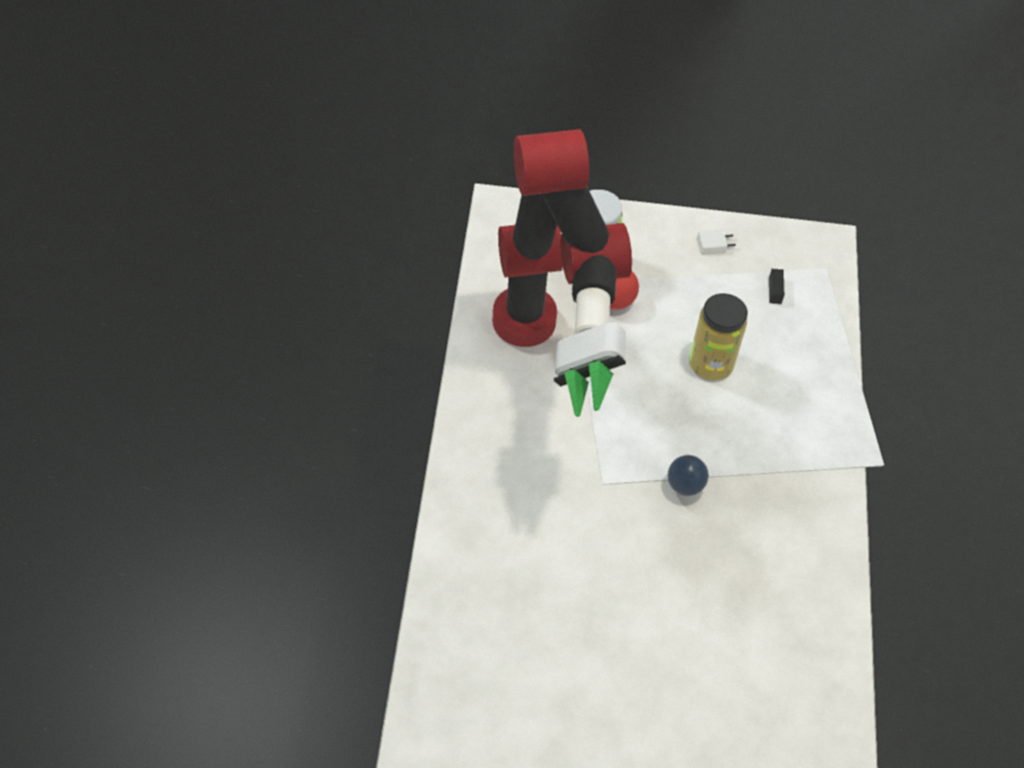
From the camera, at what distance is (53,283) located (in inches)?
115.30

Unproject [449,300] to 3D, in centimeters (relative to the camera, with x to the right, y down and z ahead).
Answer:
(-13.1, -17.5, 294.8)

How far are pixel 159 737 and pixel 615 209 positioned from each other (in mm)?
1184

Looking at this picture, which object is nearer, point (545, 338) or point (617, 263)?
point (617, 263)

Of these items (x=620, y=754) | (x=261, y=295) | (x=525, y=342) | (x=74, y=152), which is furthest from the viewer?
(x=74, y=152)

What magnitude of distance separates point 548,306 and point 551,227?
249 mm

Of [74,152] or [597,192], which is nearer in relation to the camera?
[597,192]

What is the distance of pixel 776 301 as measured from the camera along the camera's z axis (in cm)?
214.1

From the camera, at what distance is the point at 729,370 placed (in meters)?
2.046

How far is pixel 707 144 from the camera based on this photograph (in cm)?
323.8

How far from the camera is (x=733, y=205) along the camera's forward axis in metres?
3.134

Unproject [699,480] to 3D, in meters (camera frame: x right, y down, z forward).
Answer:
(0.254, 0.131, 1.908)

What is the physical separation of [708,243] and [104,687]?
1278 millimetres

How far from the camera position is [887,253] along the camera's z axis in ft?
10.085

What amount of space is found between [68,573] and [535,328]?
3.488ft

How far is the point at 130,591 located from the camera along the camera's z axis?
8.335ft

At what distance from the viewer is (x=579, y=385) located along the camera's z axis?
173.6 cm
